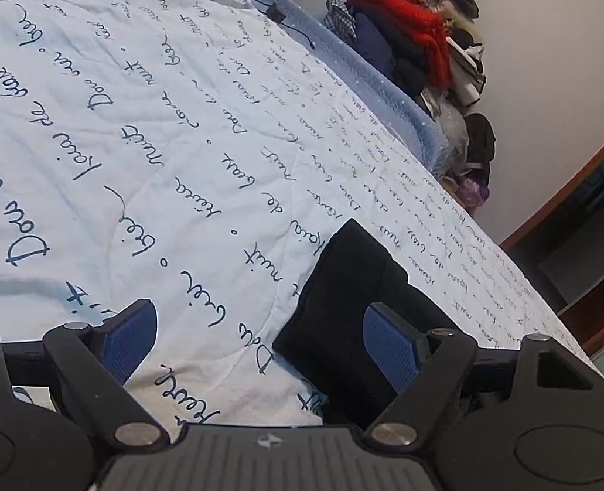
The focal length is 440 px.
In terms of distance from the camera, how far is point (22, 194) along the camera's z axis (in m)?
0.20

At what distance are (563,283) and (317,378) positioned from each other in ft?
14.27

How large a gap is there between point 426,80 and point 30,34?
2116 millimetres

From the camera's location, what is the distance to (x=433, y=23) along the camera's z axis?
182.2cm

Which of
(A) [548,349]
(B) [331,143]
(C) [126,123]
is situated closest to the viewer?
(A) [548,349]

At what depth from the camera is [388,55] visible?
74.13 inches

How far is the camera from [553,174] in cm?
246.9

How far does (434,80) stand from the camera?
2072 millimetres

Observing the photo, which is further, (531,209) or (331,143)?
(531,209)

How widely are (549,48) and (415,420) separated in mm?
2894

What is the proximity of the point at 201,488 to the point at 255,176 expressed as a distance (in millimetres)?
352

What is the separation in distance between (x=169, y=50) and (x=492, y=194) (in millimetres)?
2623

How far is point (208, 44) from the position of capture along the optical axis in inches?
20.82

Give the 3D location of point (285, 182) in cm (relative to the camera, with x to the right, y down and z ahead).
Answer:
(-1.6, -6.0, 41.7)

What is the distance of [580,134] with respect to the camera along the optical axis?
7.605 ft

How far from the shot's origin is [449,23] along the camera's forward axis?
199.4 cm

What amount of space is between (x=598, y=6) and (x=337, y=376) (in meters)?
2.96

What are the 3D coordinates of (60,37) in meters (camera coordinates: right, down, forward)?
(-0.219, -0.186, 0.320)

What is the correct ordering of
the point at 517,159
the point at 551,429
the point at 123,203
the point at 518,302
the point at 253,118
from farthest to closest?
the point at 517,159 → the point at 518,302 → the point at 253,118 → the point at 123,203 → the point at 551,429

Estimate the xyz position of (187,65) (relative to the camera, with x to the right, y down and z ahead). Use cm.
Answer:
(-12.5, -19.7, 43.9)

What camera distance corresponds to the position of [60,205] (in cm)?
21.9

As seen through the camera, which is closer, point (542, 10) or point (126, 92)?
point (126, 92)

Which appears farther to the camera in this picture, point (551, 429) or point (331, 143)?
point (331, 143)
